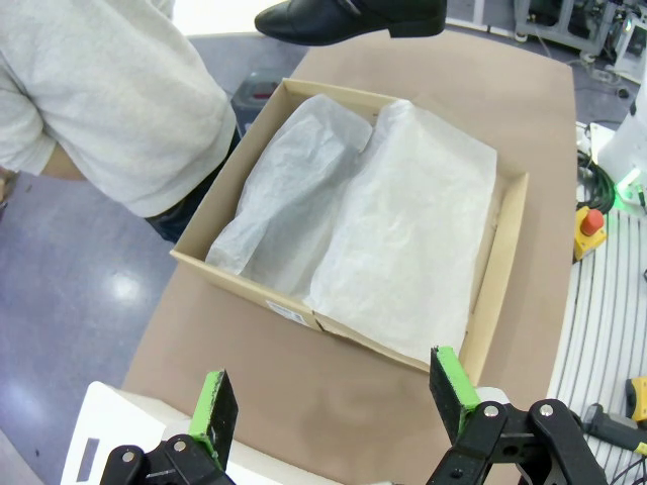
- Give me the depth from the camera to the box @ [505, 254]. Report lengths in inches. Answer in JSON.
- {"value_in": 18.5}
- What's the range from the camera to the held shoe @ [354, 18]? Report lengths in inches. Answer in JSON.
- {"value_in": 15.5}
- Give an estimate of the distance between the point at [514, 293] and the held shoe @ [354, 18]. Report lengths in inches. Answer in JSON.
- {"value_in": 16.9}
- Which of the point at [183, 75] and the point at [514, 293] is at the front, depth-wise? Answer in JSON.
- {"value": "point at [514, 293]"}
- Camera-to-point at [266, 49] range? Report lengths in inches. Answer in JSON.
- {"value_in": 85.3}
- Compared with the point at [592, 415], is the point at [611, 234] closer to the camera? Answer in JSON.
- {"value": false}
